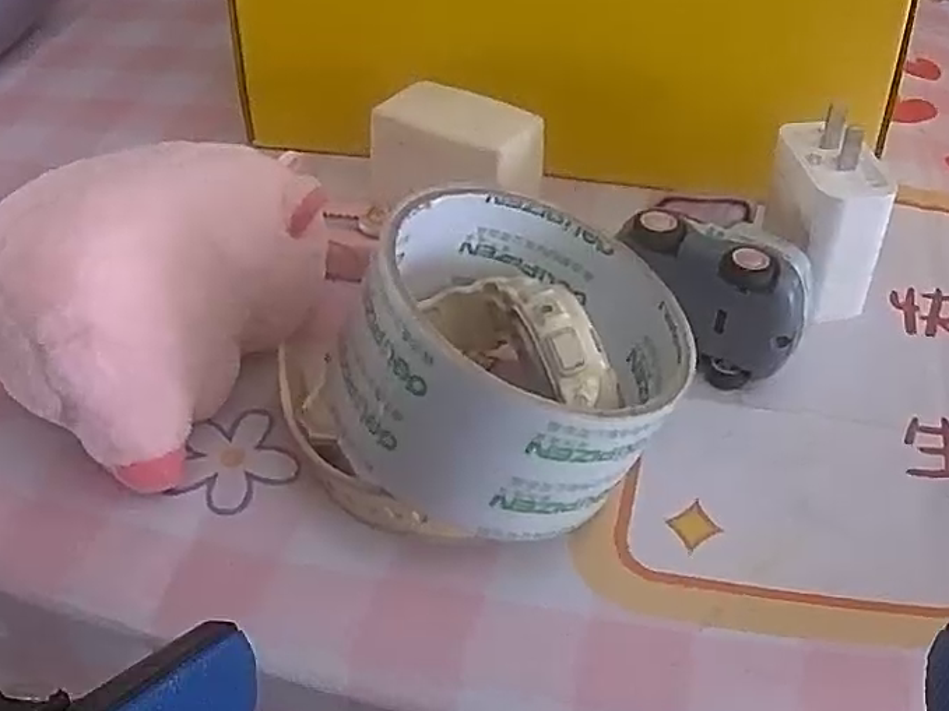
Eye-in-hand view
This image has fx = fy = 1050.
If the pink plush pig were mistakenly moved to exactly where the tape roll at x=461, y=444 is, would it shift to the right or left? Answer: right
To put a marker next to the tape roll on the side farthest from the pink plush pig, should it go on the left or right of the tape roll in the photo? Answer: right
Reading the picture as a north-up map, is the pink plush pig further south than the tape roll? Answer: no
